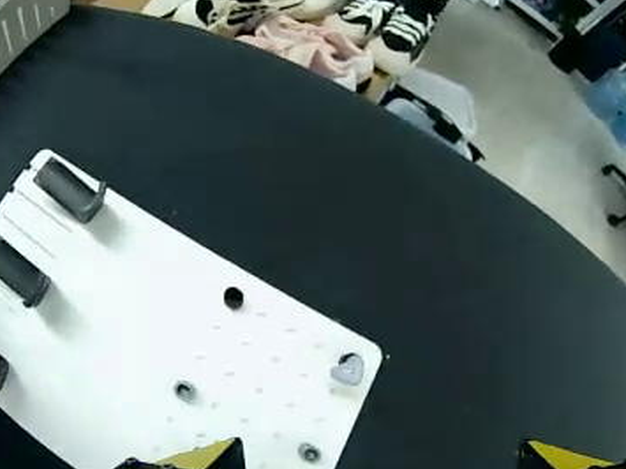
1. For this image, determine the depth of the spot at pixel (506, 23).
In camera coordinates, the spot at pixel (506, 23) has a depth of 210.3 cm.
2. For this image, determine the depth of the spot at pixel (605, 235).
In camera coordinates, the spot at pixel (605, 235) has a depth of 150.7 cm.
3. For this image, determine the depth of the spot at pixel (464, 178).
In camera coordinates, the spot at pixel (464, 178) has a depth of 31.5 cm.
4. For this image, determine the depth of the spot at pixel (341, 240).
In camera coordinates, the spot at pixel (341, 240) has a depth of 26.0 cm.
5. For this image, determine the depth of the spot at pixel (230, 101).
In camera coordinates, the spot at pixel (230, 101) has a depth of 28.9 cm.
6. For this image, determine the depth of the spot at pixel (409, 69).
In camera coordinates, the spot at pixel (409, 69) has a depth of 70.9 cm.
